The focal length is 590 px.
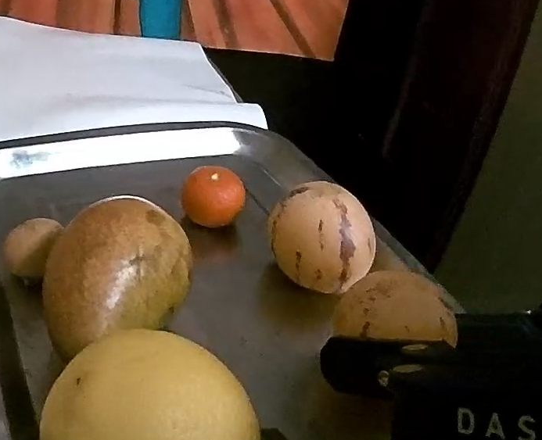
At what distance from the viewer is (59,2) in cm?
80.3

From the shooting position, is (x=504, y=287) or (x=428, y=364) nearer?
(x=428, y=364)

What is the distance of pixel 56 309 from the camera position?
7.15 inches

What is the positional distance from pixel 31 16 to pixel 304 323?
2.465 ft

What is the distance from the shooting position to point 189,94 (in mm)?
482

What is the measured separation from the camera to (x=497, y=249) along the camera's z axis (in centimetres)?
84.7

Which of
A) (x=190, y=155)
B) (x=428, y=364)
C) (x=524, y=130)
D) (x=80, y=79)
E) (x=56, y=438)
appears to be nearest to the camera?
(x=56, y=438)

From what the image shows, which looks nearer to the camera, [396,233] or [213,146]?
[213,146]

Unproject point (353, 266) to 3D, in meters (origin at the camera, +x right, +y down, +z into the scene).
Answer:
(0.036, 0.019, 0.252)

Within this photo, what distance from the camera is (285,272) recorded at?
26.4 cm

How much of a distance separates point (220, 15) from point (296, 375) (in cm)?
80.2

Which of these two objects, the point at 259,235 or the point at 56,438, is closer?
the point at 56,438

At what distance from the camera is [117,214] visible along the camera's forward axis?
0.654 ft

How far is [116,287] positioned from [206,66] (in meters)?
0.41

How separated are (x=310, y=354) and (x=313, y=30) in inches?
33.64

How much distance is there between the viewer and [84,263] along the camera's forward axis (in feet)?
0.61

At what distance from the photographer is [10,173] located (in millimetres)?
300

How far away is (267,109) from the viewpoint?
3.464 ft

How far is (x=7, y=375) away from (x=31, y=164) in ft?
0.52

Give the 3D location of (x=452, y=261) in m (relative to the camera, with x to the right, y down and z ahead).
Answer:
(0.307, 0.062, 0.944)

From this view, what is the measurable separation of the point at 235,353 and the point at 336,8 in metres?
0.88

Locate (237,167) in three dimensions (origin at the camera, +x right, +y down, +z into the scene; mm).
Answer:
(-20, -32, 355)

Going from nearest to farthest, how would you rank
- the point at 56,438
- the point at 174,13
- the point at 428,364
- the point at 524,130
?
the point at 56,438
the point at 428,364
the point at 524,130
the point at 174,13
